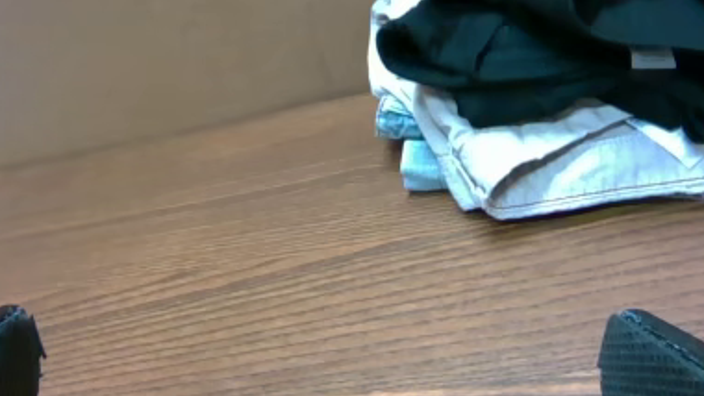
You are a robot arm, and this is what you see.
the black garment at pixel 515,39 lateral displacement = 11.8 cm right
fingertip plane to the black garment at pixel 515,39 = 28.2 cm
